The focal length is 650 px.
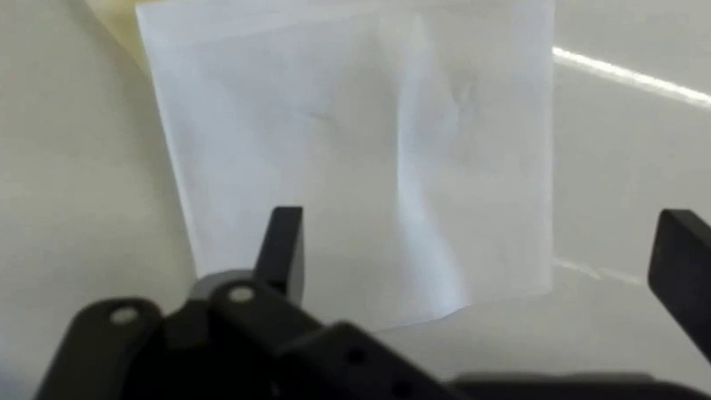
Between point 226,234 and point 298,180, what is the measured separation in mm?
30

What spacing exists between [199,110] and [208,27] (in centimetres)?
2.5

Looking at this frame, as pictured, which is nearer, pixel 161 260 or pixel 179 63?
pixel 179 63

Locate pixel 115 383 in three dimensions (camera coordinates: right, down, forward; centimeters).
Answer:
(-3.4, 2.6, 9.2)

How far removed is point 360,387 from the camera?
0.09 metres

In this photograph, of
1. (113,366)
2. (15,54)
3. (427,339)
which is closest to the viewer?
(113,366)

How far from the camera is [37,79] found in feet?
0.61

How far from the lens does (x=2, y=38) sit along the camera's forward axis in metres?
0.18

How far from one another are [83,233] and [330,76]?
0.09 meters

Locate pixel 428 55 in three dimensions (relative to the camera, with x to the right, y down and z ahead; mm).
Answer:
(23, -45, 197)

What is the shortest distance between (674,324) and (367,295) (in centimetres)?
12.0

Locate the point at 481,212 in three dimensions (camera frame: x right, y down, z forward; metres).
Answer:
(0.043, 0.004, 0.221)

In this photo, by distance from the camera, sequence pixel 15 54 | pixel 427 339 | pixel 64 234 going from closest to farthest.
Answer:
pixel 15 54 → pixel 64 234 → pixel 427 339

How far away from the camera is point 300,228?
145 millimetres

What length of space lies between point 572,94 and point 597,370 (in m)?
0.11

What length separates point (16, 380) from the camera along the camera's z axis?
22.2 cm

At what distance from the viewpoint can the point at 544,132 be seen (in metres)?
0.21

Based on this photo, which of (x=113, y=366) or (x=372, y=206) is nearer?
(x=113, y=366)

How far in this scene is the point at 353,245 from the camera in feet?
0.72

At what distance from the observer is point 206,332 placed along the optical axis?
4.46 inches

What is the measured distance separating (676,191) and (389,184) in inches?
4.04

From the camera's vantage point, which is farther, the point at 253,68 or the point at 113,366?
the point at 253,68

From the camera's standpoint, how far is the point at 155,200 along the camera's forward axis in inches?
8.02
